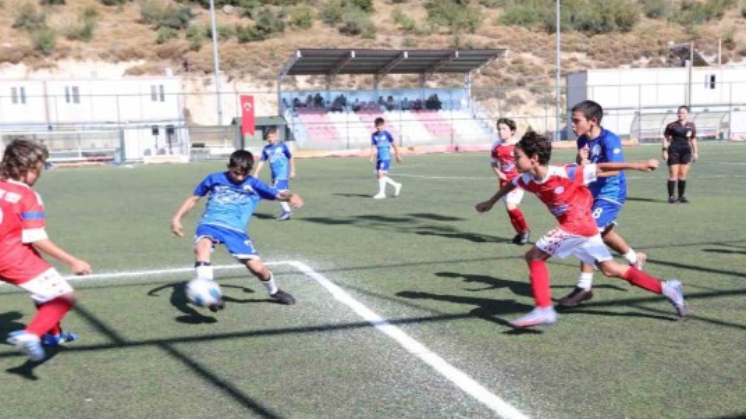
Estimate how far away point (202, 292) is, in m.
6.633
